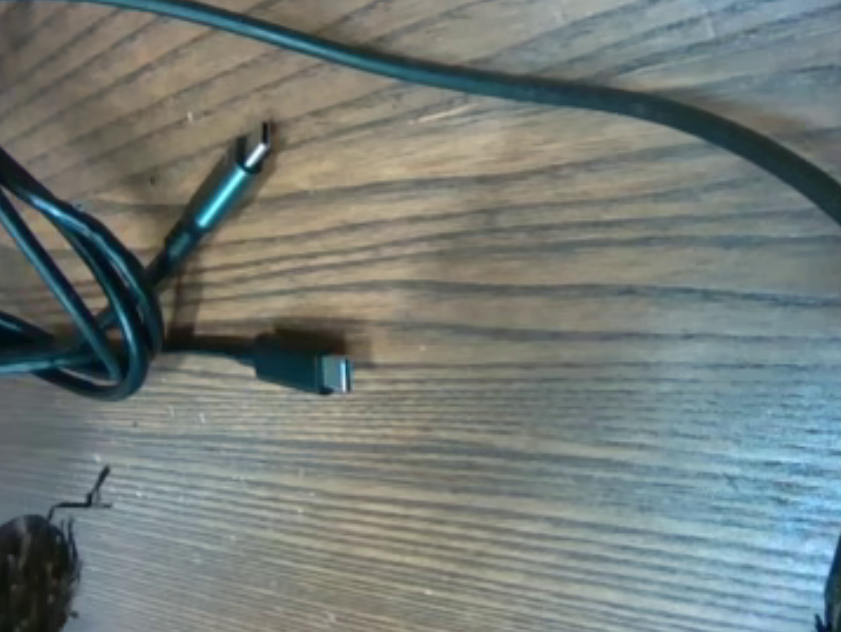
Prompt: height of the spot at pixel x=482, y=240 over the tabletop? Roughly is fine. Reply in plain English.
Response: It's 0 mm up.

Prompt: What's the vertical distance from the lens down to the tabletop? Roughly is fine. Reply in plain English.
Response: It's 126 mm up.

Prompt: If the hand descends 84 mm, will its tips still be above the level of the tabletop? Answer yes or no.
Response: no

